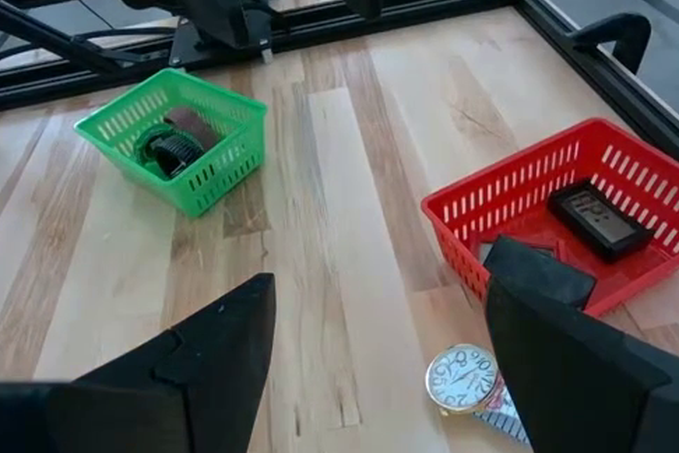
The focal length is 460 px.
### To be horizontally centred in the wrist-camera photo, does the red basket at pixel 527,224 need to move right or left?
left

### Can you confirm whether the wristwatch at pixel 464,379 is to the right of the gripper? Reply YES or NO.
YES

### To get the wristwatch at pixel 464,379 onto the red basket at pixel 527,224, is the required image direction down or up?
up

